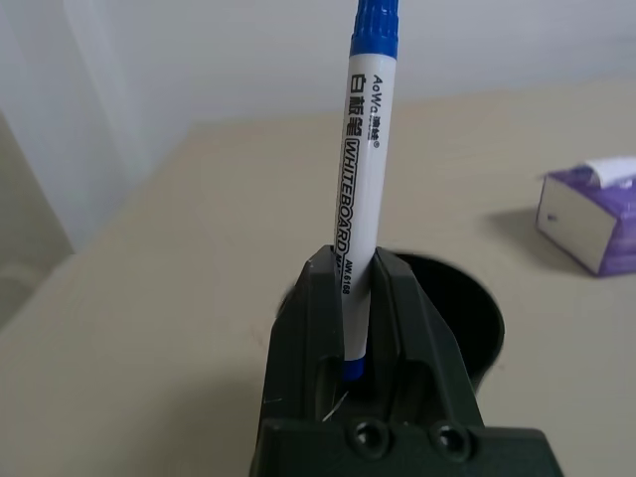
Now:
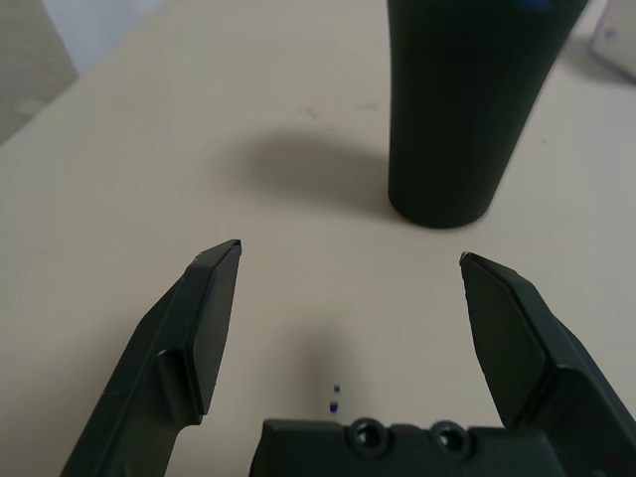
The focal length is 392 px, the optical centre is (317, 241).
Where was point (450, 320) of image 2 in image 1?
out of view
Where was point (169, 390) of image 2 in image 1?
on the gripper
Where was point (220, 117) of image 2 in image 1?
[145, 355]
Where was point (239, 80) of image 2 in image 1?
[174, 298]
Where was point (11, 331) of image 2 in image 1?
out of view
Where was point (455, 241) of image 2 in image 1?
out of view
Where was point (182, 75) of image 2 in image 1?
[118, 291]
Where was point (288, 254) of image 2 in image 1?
out of view
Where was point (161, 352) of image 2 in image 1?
on the gripper
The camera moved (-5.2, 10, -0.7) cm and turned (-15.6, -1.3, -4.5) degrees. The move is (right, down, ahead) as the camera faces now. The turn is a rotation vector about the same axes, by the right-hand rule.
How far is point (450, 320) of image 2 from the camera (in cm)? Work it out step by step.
In image 1: out of view, so can't triangulate
Depth by eye ≈ 18.8 cm
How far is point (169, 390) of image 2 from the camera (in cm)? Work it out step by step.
In image 1: it moves with the camera, so can't triangulate
Depth by eye ≈ 7.8 cm
